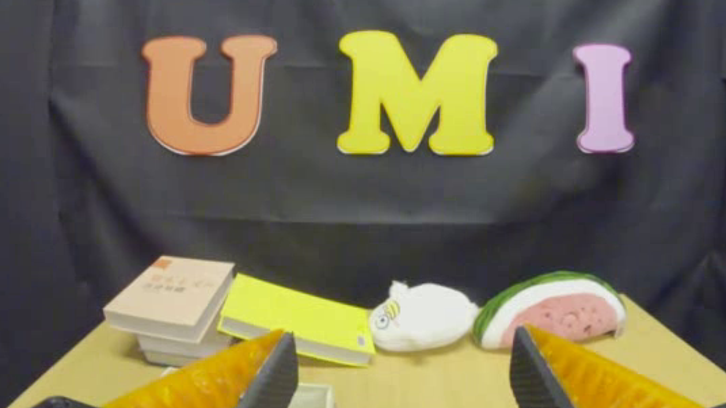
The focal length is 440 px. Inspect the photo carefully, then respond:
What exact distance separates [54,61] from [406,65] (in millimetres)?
939

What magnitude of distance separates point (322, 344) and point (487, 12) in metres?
0.87

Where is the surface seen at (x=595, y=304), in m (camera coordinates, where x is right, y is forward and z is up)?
(0.408, 0.692, -0.220)

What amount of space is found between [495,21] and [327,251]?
2.390ft

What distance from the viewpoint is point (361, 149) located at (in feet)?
3.15

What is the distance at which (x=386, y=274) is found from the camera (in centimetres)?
100.8

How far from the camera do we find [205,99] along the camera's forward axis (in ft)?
3.08

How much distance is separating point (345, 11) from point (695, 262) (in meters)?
1.25

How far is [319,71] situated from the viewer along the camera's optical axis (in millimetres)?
925

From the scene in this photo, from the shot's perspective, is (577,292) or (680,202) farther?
(680,202)

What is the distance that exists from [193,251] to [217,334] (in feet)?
1.36

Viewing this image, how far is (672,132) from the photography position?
3.099 feet

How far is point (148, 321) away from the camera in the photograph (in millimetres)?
580

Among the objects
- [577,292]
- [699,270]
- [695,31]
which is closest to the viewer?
[577,292]

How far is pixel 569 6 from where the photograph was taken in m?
0.88

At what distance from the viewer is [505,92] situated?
3.060 ft

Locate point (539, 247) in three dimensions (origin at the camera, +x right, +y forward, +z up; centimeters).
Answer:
(42.5, 100.4, -13.0)

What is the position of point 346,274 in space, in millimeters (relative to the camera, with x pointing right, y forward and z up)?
(-40, 1007, -188)

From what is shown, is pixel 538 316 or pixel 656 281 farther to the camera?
pixel 656 281

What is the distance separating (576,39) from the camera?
0.91m

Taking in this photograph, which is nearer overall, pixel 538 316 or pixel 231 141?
pixel 538 316

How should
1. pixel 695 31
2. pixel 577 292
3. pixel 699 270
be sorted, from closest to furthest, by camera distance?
pixel 577 292 → pixel 695 31 → pixel 699 270

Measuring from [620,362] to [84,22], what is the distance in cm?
148.3
